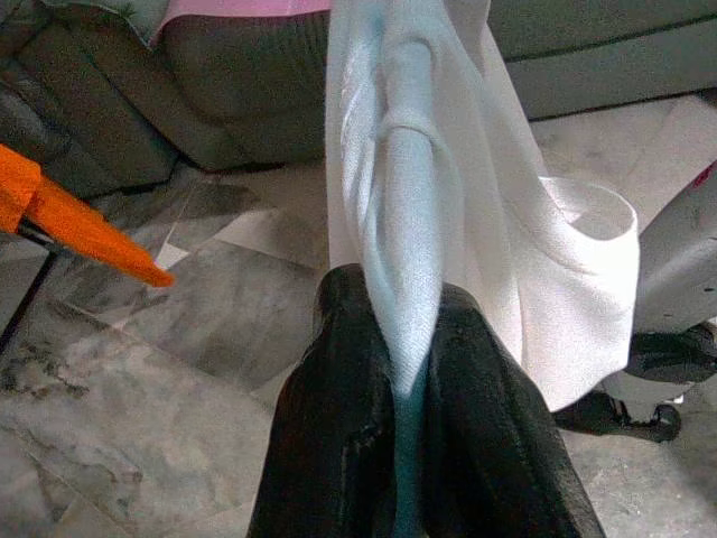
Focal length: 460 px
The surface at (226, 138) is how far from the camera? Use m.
around 1.065 meters

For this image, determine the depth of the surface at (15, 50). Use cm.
around 89.9 centimeters

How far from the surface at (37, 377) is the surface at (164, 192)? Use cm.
around 54.7 centimeters

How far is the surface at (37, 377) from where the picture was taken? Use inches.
around 39.8 inches

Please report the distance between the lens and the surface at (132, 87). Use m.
around 0.966 meters

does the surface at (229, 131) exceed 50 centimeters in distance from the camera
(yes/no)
yes

